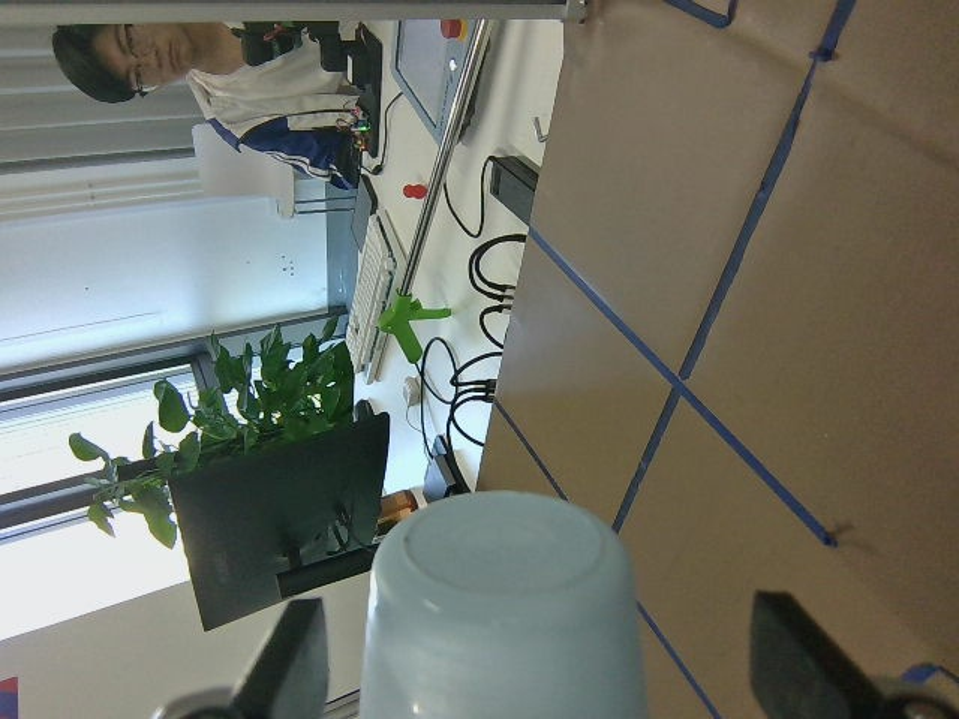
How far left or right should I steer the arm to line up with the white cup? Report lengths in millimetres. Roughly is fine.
8 millimetres to the left.
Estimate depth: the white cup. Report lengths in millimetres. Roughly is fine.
132 millimetres.
